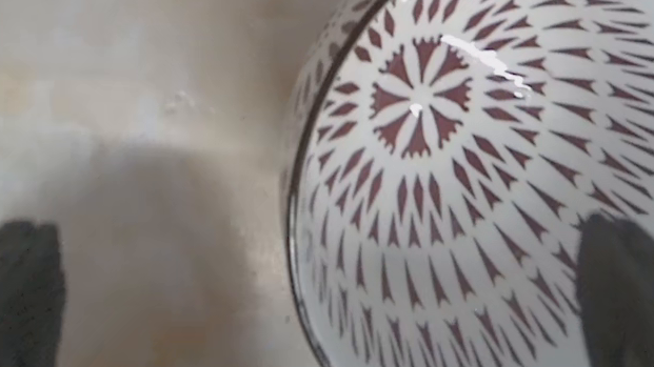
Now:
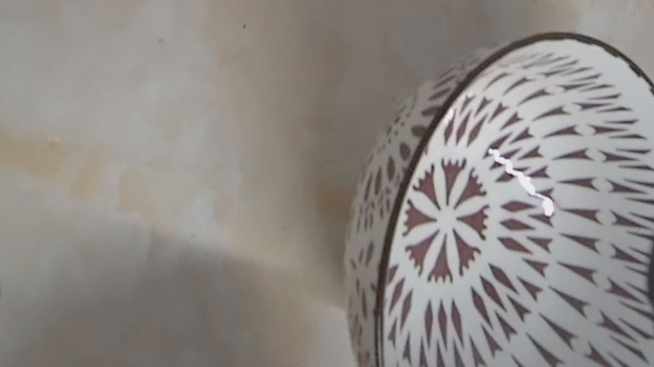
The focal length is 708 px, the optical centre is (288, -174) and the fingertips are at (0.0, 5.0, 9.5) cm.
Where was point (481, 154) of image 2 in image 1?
[461, 27]
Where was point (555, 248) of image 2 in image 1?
[547, 117]
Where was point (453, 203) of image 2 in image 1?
[429, 80]
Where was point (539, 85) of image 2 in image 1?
out of view
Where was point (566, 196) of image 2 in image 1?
[558, 65]
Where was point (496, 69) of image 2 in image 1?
out of view
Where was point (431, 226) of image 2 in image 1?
[402, 105]
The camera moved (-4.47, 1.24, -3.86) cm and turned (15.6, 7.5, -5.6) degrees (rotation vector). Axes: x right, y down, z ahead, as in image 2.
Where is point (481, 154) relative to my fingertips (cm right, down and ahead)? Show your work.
Match in image 1: (461, 27)
Lens distortion: small
Corrected for the turn = (461, 27) rotated by (-15.6, -7.5, 5.6) degrees = (348, 265)
Disparity in x = 348 - 481 = -133 px
Pixels from centre = 348 - 288 = 60 px
Depth = (focal length * move right - pixels from centre * move ahead) / disparity = (708 * (-4.47) - 60 * (-3.86)) / (-133) = (-3164.76 - (-231.6)) / (-133) = -2933.16 / (-133) = 22.1 cm
Right of the camera ≈ 6.0 cm
Down from the camera ≈ 9.5 cm
Offset = (right, down, depth) - fingertips = (6.0, 9.5, 22.1) - (0.0, 5.0, 9.5) = (6.0, 4.5, 12.6) cm
Between the fingers? no
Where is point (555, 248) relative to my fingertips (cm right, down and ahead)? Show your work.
Match in image 1: (547, 117)
Lens distortion: small
Corrected for the turn = (547, 117) rotated by (-15.6, -7.5, 5.6) degrees = (438, 384)
Disparity in y = 384 - 248 = 136 px
Pixels from centre = 384 - (-174) = 558 px
Depth = (focal length * move down - pixels from centre * move ahead) / disparity = (708 * 1.24 - 558 * (-3.86)) / 136 = (877.92 - (-2153.88)) / 136 = 3031.8 / 136 = 22.3 cm
Right of the camera ≈ 8.4 cm
Down from the camera ≈ 12.4 cm
Offset = (right, down, depth) - fingertips = (8.4, 12.4, 22.3) - (0.0, 5.0, 9.5) = (8.4, 7.4, 12.8) cm
Between the fingers? no
